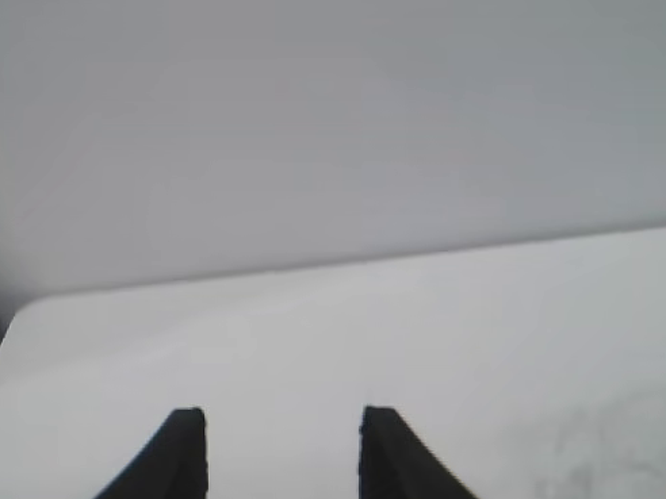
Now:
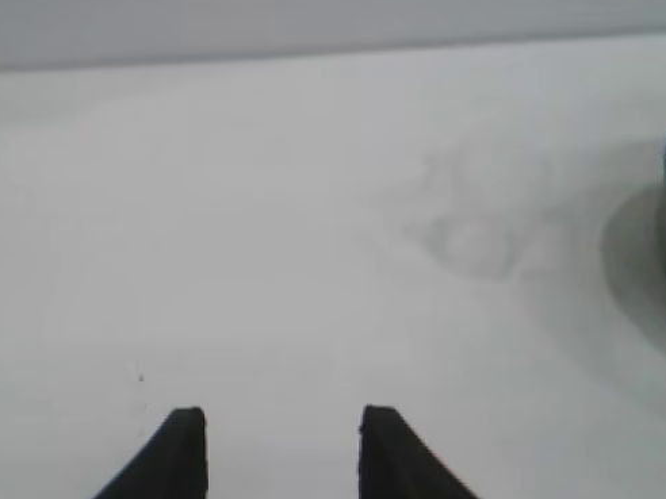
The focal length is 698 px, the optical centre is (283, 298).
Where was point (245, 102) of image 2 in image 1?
[328, 316]
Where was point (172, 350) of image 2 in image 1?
out of view
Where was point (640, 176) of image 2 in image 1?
out of view
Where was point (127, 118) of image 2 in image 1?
[202, 343]
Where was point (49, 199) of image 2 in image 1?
[116, 448]
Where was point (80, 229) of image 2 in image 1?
hidden
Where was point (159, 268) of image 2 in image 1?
out of view
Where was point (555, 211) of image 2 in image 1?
out of view
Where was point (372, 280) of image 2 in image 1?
out of view
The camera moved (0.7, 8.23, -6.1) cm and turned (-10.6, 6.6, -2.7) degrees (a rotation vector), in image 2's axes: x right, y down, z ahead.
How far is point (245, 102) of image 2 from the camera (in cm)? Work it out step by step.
Match in image 1: (328, 316)
Lens distortion: small
Corrected for the turn = (328, 316) rotated by (10.6, -6.6, 2.7) degrees = (250, 186)
Shift in y = 186 - 102 = 84 px
Pixels from centre = 186 - 298 = -112 px
Depth = (focal length × move down - pixels from centre × move ahead) / shift = (698 × 8.23 - (-112) × (-6.1)) / 84 = (5744.54 - 683.2) / 84 = 5061.34 / 84 = 60.3 cm
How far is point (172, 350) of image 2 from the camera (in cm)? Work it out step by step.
Match in image 1: out of view, so can't triangulate
Depth ≈ 43.7 cm
